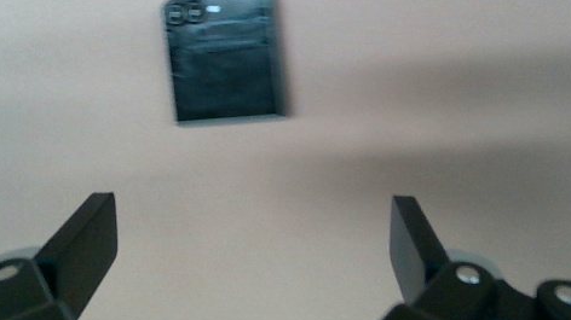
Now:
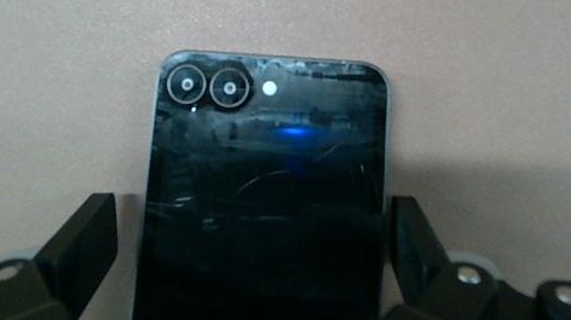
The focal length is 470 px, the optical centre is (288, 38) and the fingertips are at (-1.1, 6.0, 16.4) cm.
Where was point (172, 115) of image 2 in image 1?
[172, 30]
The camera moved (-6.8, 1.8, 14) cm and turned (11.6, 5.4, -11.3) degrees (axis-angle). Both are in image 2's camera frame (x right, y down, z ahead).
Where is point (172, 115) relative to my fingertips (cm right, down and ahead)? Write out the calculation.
In image 1: (172, 30)
Lens distortion: small
Corrected for the turn = (172, 30) rotated by (-11.6, -5.4, 11.3) degrees = (117, 98)
Parallax in x = 117 - 172 = -55 px
Pixels from centre = 117 - 288 = -171 px
Depth = (focal length × move right - pixels from centre × move ahead) / parallax = (470 × (-6.8) - (-171) × 14) / (-55) = (-3196 - (-2394)) / (-55) = -802 / (-55) = 14.6 cm
Right of the camera = (x - centre x) × depth / focal length = (172 - 288) × 14.6 / 470 = -3.6 cm
Down from the camera = (y - centre y) × depth / focal length = (115 - 38) × 14.6 / 470 = 2.4 cm
Offset = (right, down, depth) - fingertips = (-3.6, 2.4, 14.6) - (-1.1, 6.0, 16.4) = (-2.5, -3.6, -1.8) cm
Would closing now pinch that exact spot? no
